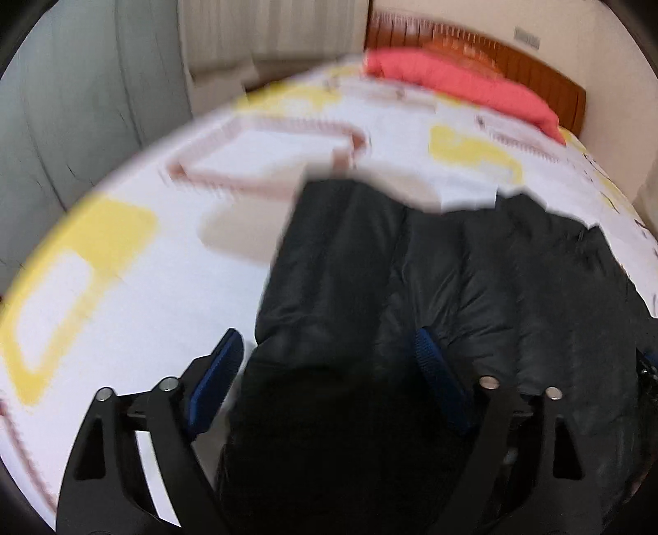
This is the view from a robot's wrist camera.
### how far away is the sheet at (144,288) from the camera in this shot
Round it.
6 inches.

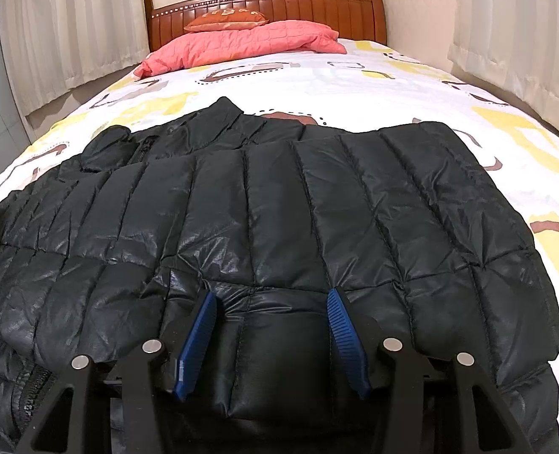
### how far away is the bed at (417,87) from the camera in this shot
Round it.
18 inches.

